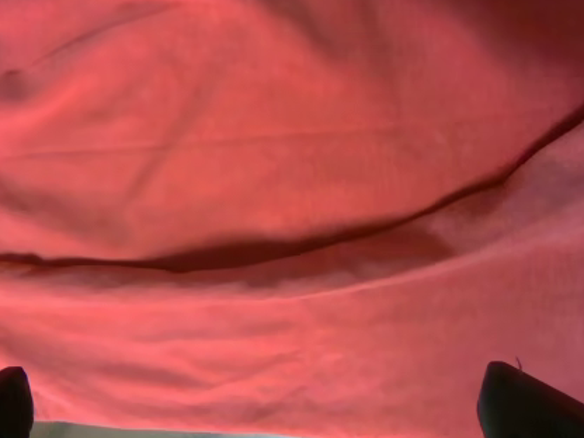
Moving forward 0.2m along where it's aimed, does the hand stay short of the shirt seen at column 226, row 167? no
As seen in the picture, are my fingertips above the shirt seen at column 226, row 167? No.
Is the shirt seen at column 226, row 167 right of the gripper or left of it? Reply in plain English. The answer is left.
